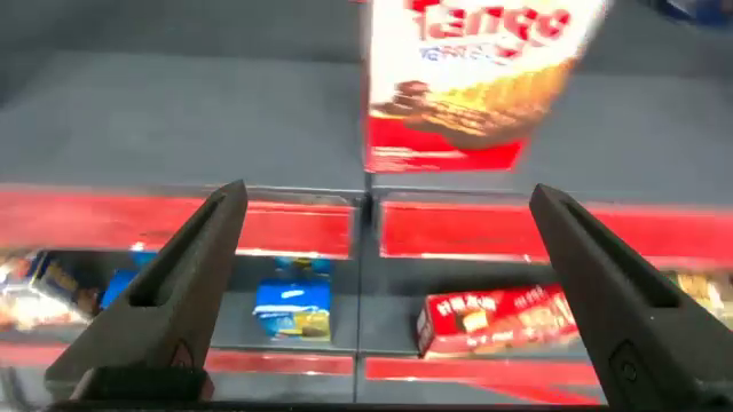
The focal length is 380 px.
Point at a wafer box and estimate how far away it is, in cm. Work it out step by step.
Pixel: (458, 80)
Endpoints: (369, 86), (562, 86)
Size in the image = 562 − 369 = 193 px
Physical size ≈ 10.1 cm
Depth = focal length × physical size / size in the image = 380 × 10.1 / 193 = 19.9 cm
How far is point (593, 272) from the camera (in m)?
0.09
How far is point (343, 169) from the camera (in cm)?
25.2
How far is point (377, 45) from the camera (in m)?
0.17
